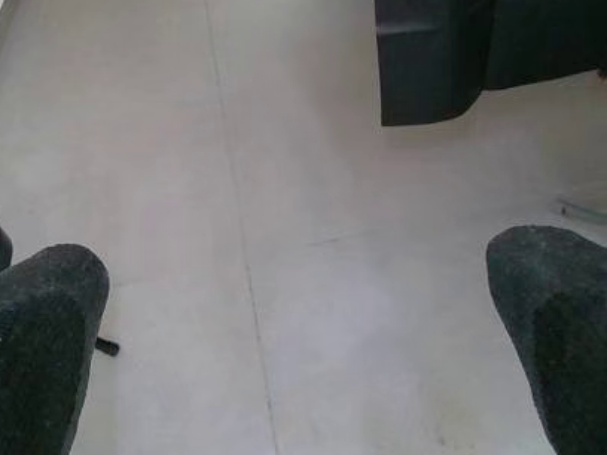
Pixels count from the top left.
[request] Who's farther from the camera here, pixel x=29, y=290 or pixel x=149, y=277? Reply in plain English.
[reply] Depth comparison of pixel x=29, y=290 and pixel x=149, y=277: the farther is pixel x=149, y=277.
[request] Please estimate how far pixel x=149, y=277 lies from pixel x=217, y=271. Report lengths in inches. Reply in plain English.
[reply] The direct distance between pixel x=149, y=277 and pixel x=217, y=271 works out to 5.0 in.
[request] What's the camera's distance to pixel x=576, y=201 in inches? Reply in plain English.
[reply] Seen from the camera, pixel x=576, y=201 lies at a depth of 43.2 in.
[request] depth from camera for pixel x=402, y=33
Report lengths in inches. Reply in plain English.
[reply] The range from the camera to pixel x=402, y=33 is 37.6 in.
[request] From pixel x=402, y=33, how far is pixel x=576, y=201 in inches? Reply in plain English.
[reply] A straight line from pixel x=402, y=33 to pixel x=576, y=201 would be 17.1 in long.
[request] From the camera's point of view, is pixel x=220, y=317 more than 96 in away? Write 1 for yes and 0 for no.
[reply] 0
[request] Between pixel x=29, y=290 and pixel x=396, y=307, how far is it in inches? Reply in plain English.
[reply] Taking depth into account, pixel x=396, y=307 and pixel x=29, y=290 are 37.2 in apart.
